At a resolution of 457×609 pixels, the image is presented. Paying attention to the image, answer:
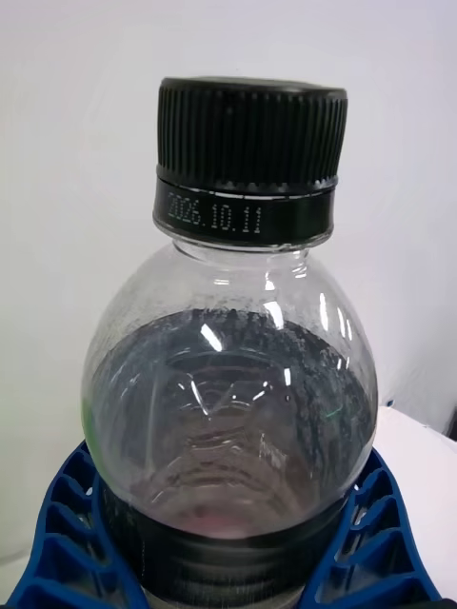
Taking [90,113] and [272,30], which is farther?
[272,30]

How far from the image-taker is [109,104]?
342 millimetres

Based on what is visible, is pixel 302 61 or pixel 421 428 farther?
pixel 421 428

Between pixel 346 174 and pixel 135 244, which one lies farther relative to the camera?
pixel 346 174

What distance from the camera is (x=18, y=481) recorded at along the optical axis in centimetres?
41.8

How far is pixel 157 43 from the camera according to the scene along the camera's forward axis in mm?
348

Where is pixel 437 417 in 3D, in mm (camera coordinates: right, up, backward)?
(737, -388, -1300)

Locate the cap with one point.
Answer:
[249,127]

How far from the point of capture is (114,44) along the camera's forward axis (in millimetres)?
328

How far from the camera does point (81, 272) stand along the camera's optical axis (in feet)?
1.252

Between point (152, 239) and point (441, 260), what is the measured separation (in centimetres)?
75.3

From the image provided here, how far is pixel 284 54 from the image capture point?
1.423ft

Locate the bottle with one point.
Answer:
[234, 420]

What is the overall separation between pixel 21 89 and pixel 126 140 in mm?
94

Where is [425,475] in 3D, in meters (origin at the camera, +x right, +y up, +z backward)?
(0.383, -0.327, -0.717)

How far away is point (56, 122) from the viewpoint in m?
0.323

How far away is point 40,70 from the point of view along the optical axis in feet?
0.995

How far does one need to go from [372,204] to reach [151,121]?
422 mm

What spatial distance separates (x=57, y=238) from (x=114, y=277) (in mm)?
72
